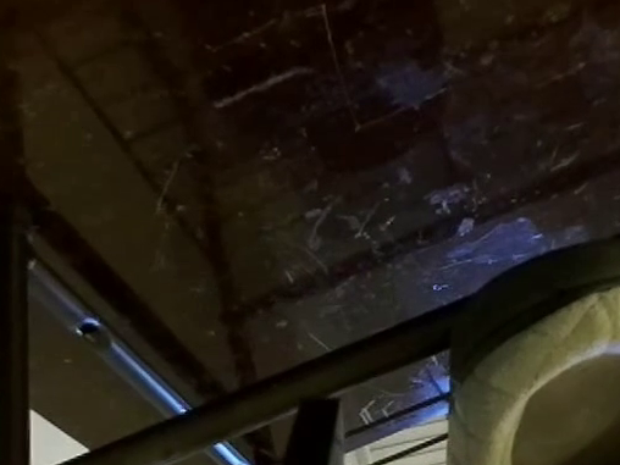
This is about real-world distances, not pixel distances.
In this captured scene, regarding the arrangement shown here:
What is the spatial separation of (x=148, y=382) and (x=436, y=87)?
0.691ft

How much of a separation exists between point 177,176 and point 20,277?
0.265 ft

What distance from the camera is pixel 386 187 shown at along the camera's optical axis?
44.8cm

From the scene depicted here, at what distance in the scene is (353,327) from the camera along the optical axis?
52.8 centimetres

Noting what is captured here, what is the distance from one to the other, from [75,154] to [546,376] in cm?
23.9

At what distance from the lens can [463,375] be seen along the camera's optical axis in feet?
0.86

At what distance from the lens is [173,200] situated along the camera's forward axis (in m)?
0.43

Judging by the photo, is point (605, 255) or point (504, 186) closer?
point (605, 255)

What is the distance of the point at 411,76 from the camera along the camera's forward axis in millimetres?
401

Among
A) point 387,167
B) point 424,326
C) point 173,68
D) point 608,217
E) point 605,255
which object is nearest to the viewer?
point 605,255

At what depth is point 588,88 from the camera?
0.42 m

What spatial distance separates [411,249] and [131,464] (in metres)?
0.23

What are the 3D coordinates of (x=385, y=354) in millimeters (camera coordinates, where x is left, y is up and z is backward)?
(-25, -41, -294)

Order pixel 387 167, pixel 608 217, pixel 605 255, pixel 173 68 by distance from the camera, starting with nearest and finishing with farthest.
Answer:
pixel 605 255 < pixel 173 68 < pixel 387 167 < pixel 608 217

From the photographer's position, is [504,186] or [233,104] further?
[504,186]

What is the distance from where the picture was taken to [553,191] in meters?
0.47

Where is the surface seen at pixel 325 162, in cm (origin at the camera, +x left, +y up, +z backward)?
(-0.8, 3.2, -42.8)

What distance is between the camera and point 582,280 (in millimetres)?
242

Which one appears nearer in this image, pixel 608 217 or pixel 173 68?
pixel 173 68

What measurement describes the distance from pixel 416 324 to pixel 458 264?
0.696ft

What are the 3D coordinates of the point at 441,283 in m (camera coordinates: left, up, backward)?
(-0.076, -0.029, -0.511)

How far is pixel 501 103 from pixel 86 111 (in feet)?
0.60

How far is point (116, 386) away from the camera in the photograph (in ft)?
1.67
